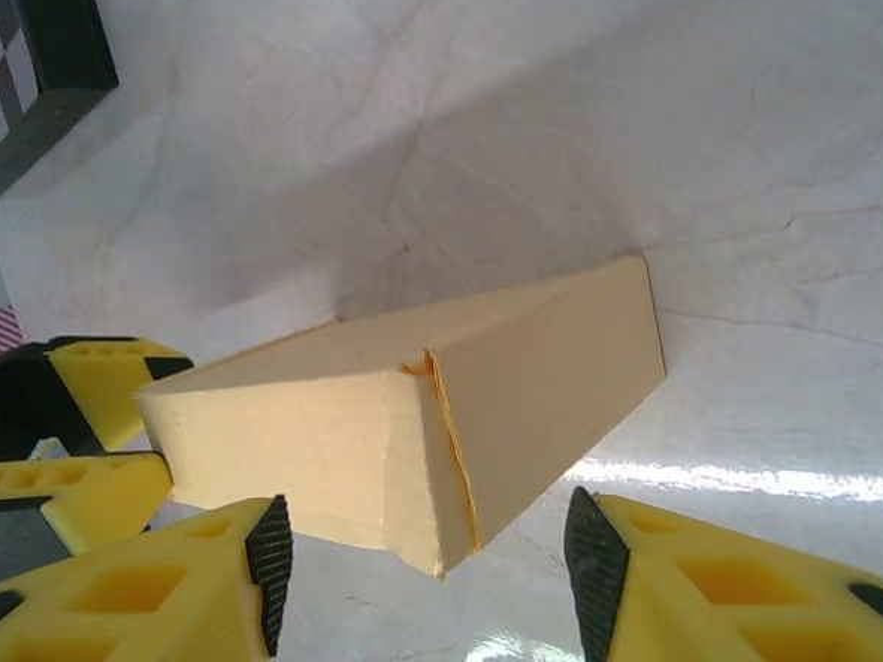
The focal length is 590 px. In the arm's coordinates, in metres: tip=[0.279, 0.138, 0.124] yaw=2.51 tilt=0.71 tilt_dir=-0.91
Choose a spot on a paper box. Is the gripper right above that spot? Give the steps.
Paper box: at (411, 429)
Spot straight below the gripper: (632, 365)
Gap right in the picture ~ -0.015 m
Gap up in the picture ~ 0.007 m (measured in the arm's xy plane; from this camera angle, the point appears below the landing spot)
Picture right, in the arm's axes = (cos(yaw), sin(yaw)) = (cos(2.51), sin(2.51)) = (-0.807, 0.590)
Picture up, in the arm's axes = (-sin(yaw), cos(yaw)) = (-0.590, -0.807)
Move = gap right * picture right + gap up * picture up = -0.015 * (-0.807, 0.590) + 0.007 * (-0.590, -0.807) = (0.008, -0.014) m
Goal = tip + move = (0.279, 0.138) + (0.008, -0.014) = (0.287, 0.124) m
Distance to move = sqrt(0.008**2 + (-0.014)**2) = 0.016 m
Lined up (within 0.02 m)? 0.016 < 0.02, so yes
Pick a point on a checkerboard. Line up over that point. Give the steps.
Checkerboard: at (26, 30)
Spot straight below the gripper: (632, 365)
Gap right in the picture ~ -0.371 m
Gap up in the picture ~ 0.126 m
Picture right, in the arm's axes = (cos(yaw), sin(yaw)) = (cos(2.51), sin(2.51)) = (-0.807, 0.590)
Picture up, in the arm's axes = (-sin(yaw), cos(yaw)) = (-0.590, -0.807)
Move = gap right * picture right + gap up * picture up = -0.371 * (-0.807, 0.590) + 0.126 * (-0.590, -0.807) = (0.225, -0.321) m
Goal = tip + move = (0.279, 0.138) + (0.225, -0.321) = (0.504, -0.183) m
Distance to move = sqrt(0.225**2 + (-0.321)**2) = 0.392 m
Lined up already (within 0.02 m)? 0.392 >= 0.02, so no
